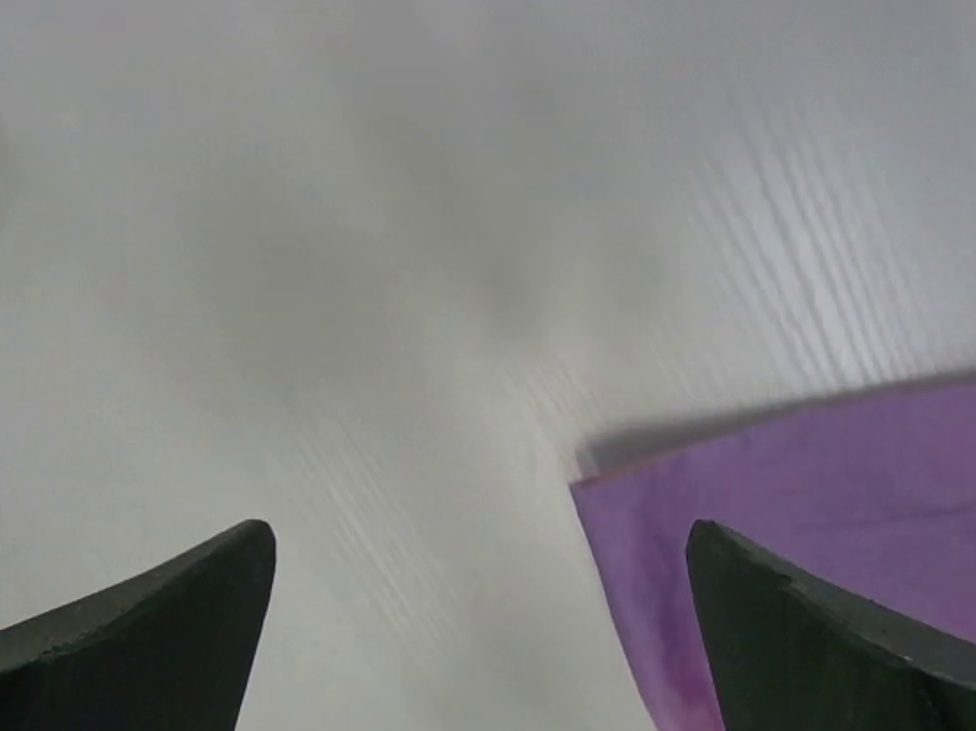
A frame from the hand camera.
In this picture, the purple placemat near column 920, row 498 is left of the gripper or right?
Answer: For the purple placemat near column 920, row 498, it's right.
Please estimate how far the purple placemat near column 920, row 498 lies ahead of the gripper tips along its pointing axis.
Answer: Around 5.5 cm forward.
